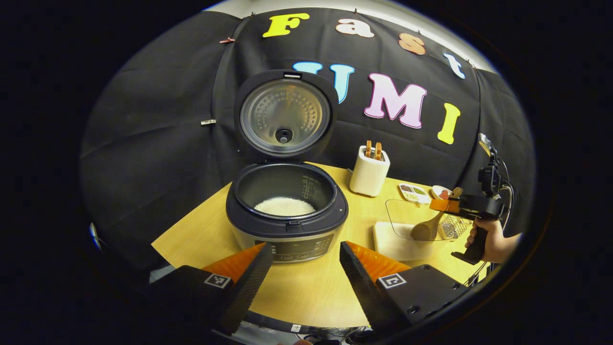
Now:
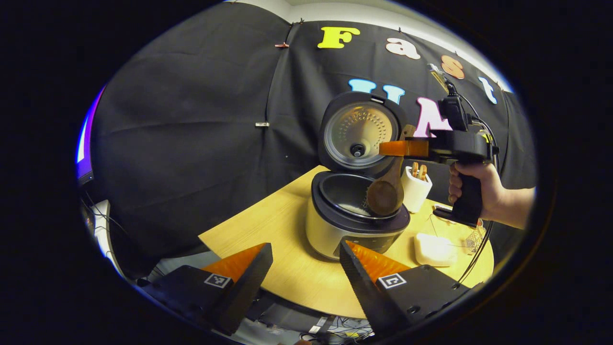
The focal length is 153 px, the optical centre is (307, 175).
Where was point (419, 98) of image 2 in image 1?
[371, 75]
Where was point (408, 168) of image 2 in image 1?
[362, 148]
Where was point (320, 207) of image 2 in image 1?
[231, 212]
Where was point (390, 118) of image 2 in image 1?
[315, 94]
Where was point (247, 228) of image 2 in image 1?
[189, 232]
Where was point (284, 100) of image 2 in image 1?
[228, 94]
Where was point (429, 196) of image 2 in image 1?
[390, 175]
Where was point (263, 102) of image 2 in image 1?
[207, 100]
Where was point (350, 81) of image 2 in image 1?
[295, 65]
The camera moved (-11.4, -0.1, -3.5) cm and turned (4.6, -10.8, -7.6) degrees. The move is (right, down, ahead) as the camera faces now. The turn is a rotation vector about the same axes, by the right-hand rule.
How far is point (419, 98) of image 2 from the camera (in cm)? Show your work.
Match in image 1: (371, 75)
Lens distortion: too large to triangulate
Depth: about 57.8 cm
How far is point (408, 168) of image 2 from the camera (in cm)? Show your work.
Match in image 1: (362, 148)
Lens distortion: too large to triangulate
Depth: about 60.1 cm
